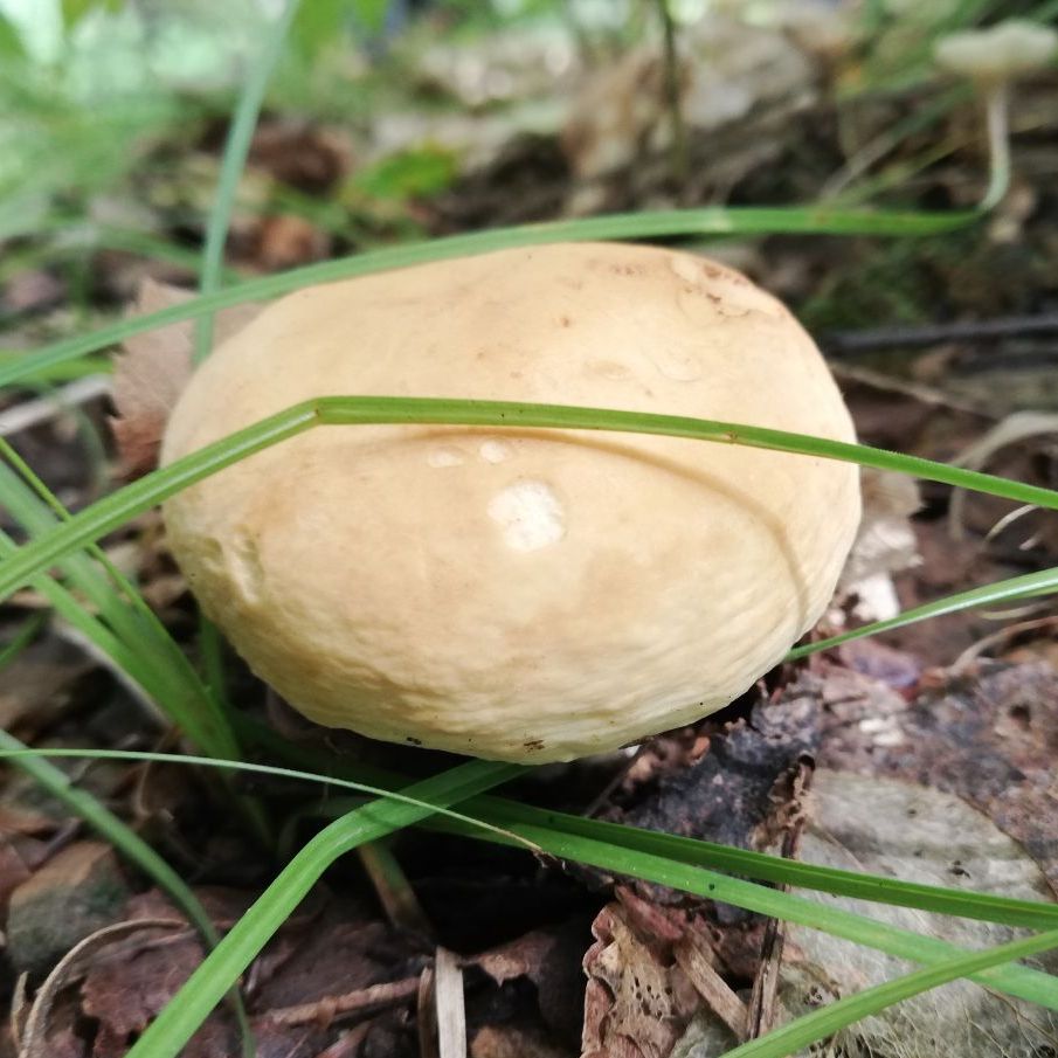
(1) Does a 0.026 metres opening suffice to grasp the mushroom cap at [518, 514] across its width?
Solution: nope
(2) Which is closer to the camera if you compare the mushroom cap at [518, 514] and the brown fallen leaf at [158, 373]? Reply in plain English.
Solution: The mushroom cap, by the look of it.
